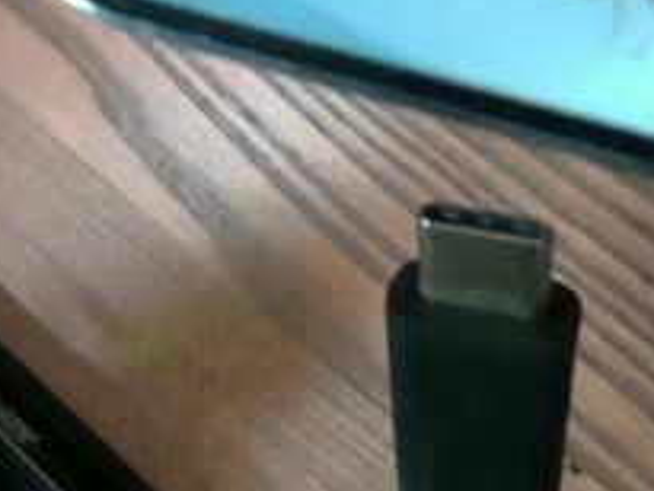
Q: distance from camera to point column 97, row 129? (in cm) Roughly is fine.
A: Estimated at 32 centimetres.
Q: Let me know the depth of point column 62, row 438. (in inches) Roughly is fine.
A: Point column 62, row 438 sits about 14 inches away.
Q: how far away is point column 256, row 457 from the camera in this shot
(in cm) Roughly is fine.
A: 31 centimetres, roughly.
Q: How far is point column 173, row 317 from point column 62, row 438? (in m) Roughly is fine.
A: 0.06 metres
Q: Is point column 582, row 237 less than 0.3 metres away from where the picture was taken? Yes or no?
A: yes
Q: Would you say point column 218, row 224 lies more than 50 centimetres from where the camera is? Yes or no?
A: no
